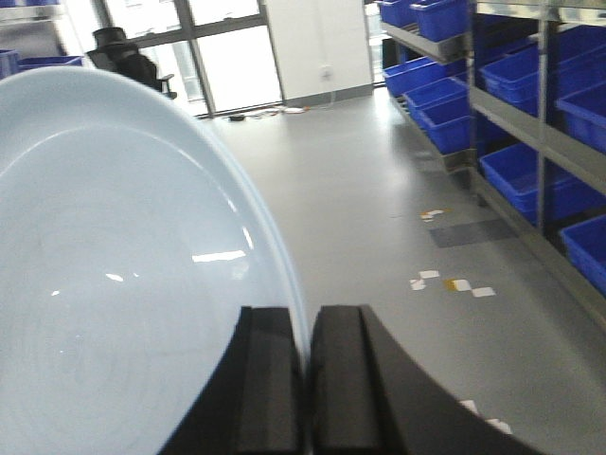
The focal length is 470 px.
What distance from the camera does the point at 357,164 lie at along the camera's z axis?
3125 millimetres

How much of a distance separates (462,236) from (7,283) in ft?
6.79

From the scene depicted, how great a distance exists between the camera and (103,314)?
0.16 metres

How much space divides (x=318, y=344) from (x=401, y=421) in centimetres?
3.0

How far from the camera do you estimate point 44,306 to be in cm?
16.7

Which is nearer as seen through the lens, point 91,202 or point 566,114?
point 91,202

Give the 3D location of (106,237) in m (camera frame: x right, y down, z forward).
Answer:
(-0.068, 0.009, 0.164)

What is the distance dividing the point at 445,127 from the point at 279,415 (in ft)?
7.88

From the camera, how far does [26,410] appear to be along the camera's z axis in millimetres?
162

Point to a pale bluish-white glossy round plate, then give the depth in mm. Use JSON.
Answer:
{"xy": [123, 283], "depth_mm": 162}

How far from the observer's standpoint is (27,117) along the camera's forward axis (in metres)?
0.16

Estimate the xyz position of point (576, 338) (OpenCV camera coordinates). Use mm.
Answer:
(831, 386, 1433)

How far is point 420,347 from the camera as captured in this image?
1.52m

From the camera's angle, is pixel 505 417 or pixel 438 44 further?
pixel 438 44

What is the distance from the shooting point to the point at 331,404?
0.08 metres

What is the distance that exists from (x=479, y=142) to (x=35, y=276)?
7.344 ft

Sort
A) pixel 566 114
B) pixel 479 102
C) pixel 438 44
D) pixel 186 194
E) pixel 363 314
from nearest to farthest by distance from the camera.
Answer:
pixel 363 314
pixel 186 194
pixel 566 114
pixel 479 102
pixel 438 44

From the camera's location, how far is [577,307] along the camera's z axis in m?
1.55
